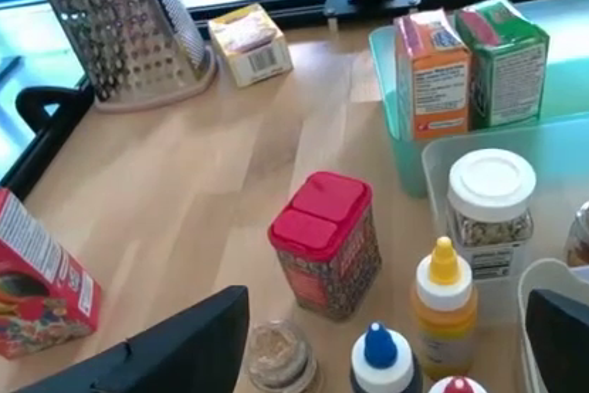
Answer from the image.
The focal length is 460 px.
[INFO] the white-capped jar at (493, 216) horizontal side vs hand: Right
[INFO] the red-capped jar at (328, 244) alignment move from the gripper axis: 1 inch left and 2 inches down
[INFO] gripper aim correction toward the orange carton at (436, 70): 2 inches right and 2 inches up
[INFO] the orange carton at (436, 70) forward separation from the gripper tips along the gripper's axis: 9 inches
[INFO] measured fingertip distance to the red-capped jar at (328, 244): 7 inches
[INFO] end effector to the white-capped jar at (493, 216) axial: 5 inches
